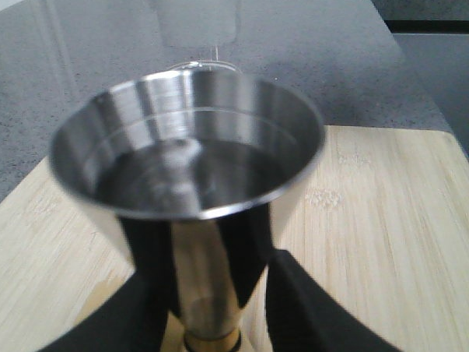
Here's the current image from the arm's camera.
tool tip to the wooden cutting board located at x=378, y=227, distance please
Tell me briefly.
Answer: 11.9 cm in a straight line.
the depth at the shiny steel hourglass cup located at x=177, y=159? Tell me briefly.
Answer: Maybe 9.1 cm.
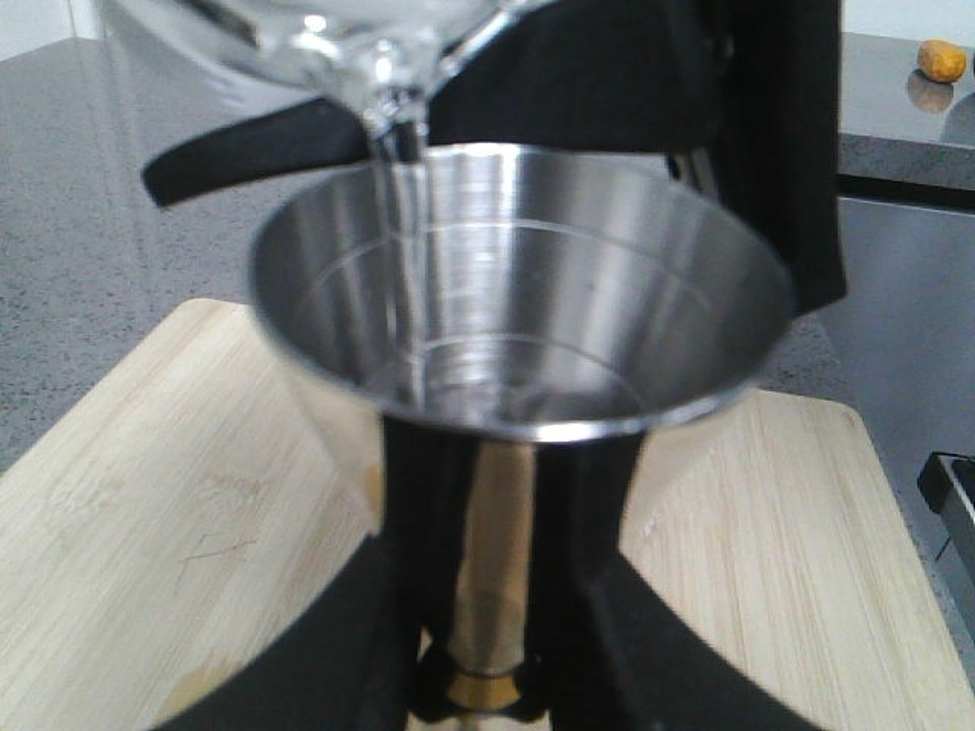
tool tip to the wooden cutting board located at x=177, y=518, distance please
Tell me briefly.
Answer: 13.9 cm in a straight line.
